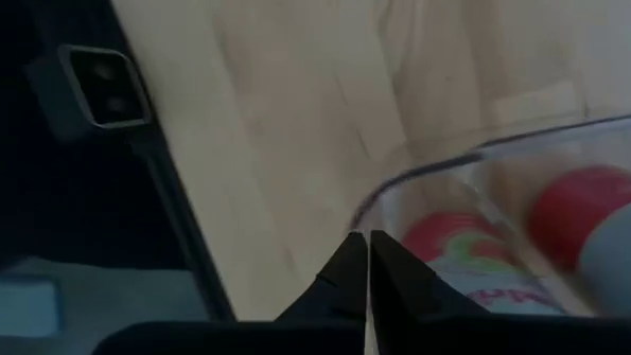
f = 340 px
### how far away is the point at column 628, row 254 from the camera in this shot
0.126 m.

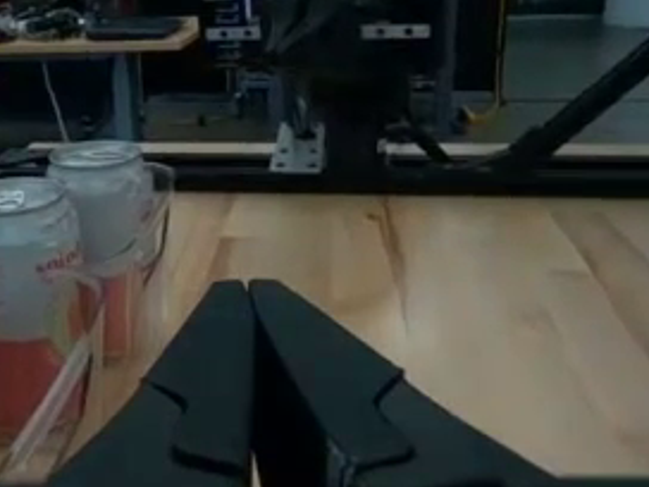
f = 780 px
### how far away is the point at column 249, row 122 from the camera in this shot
3.831 m.

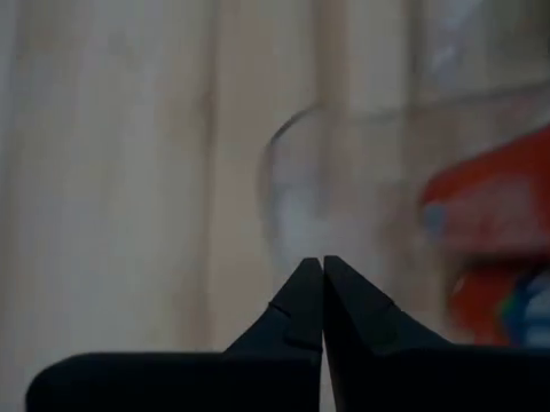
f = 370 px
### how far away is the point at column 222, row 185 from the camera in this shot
0.252 m.

